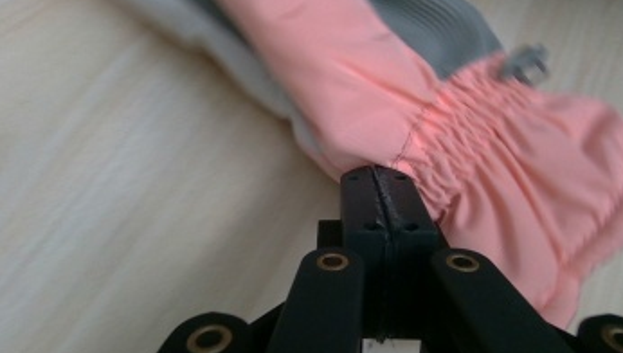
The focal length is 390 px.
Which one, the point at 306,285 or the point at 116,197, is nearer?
the point at 306,285

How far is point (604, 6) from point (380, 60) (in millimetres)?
160

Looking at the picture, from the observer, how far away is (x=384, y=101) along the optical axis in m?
0.121

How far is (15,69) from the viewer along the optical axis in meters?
0.128

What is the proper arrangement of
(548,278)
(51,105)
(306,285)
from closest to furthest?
1. (306,285)
2. (548,278)
3. (51,105)

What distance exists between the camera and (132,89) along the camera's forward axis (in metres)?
0.134

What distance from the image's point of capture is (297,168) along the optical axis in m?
0.137

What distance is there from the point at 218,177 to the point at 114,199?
0.104ft

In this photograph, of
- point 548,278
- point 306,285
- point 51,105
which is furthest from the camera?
point 51,105

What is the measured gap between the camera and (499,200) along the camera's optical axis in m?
0.116

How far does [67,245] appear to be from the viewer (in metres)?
0.118

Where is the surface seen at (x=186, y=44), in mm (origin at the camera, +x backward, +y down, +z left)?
(-137, -46, 43)

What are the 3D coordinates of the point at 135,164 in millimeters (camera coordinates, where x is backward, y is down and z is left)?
(-128, -4, 55)

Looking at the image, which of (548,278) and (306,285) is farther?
(548,278)

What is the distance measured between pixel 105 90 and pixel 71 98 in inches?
0.40

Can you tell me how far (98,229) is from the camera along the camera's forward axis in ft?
0.397

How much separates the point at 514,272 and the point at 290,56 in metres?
0.089

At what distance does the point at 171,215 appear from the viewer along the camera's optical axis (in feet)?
0.414

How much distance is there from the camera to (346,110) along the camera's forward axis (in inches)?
4.59

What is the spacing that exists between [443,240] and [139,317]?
90 millimetres

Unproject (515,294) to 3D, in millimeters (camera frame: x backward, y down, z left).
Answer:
(-61, 19, -33)

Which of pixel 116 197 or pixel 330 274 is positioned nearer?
pixel 330 274

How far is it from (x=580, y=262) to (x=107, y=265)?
14.3 cm
